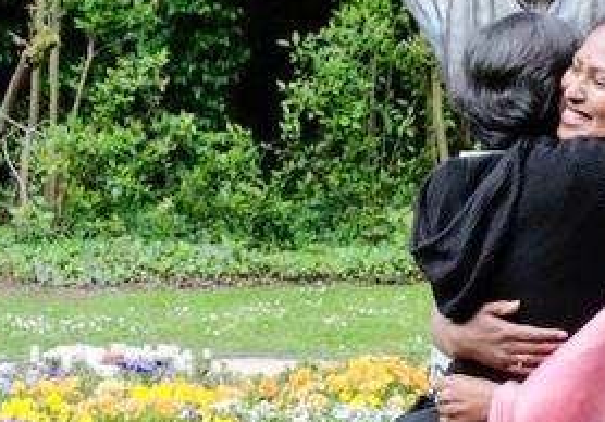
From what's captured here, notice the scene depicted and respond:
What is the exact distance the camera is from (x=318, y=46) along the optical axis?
17.0 metres

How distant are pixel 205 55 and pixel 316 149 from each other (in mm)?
2671

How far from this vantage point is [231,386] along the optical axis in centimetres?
815

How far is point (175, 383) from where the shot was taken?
8088mm

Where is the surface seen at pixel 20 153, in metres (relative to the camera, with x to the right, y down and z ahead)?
(-2.35, -0.48, 15.64)

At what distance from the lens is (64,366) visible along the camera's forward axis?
835 cm

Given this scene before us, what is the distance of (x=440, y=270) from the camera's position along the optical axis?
3.66 metres

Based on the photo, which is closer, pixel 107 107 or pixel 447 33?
pixel 447 33

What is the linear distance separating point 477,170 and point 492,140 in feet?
0.34

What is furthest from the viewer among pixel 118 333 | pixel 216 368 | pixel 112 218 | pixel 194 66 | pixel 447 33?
pixel 194 66

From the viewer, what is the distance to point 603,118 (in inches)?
137

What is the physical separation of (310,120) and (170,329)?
676 cm

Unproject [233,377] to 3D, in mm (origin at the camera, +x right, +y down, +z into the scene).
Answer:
(-303, 736, 8349)

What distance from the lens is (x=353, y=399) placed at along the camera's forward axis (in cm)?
797

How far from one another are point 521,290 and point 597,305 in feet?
0.47

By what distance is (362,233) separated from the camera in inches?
585

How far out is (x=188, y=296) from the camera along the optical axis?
39.7 feet

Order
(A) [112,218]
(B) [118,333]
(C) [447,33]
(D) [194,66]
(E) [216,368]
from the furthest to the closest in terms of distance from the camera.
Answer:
1. (D) [194,66]
2. (A) [112,218]
3. (B) [118,333]
4. (E) [216,368]
5. (C) [447,33]

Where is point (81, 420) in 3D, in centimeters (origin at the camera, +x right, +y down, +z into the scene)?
(-83, 79, 710)

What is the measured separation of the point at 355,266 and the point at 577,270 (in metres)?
9.77

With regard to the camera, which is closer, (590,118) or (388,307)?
(590,118)

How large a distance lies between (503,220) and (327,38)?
1225 cm

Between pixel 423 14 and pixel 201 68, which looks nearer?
pixel 423 14
